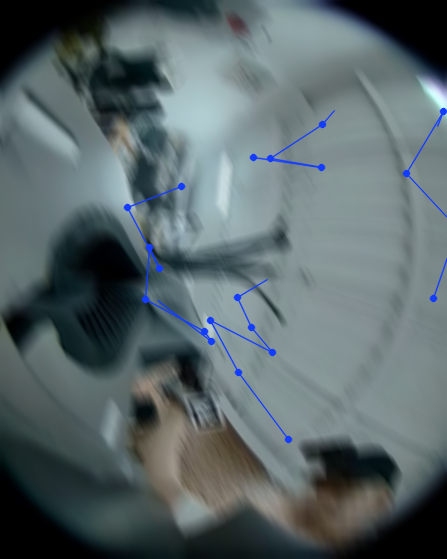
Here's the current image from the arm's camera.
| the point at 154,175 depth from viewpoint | 1.61 m |
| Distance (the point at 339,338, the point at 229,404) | 2.68 m |
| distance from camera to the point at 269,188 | 1.75 m |
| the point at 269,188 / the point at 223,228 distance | 1.35 m |
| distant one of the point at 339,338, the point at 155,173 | The point at 155,173 |
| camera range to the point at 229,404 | 2.29 m |
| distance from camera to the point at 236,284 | 2.54 m |
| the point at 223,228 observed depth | 2.86 m |
